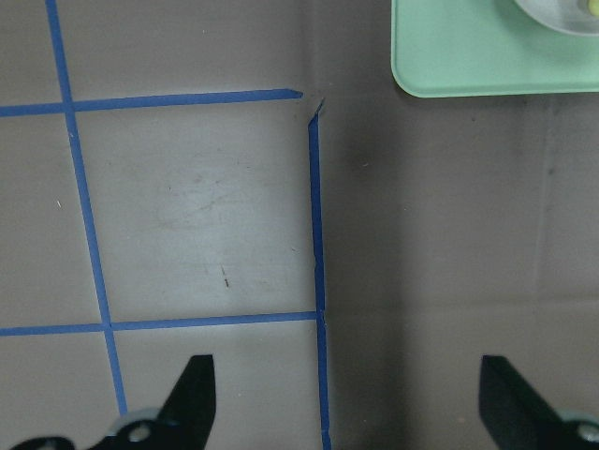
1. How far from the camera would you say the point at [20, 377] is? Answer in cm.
~50.2 cm.
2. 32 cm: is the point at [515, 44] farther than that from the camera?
Yep.
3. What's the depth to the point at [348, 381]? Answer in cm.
~51.0 cm.
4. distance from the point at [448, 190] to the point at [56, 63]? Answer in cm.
~41.4 cm.
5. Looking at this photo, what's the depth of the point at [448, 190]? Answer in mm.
~458 mm.
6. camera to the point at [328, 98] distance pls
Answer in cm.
~43.3 cm.
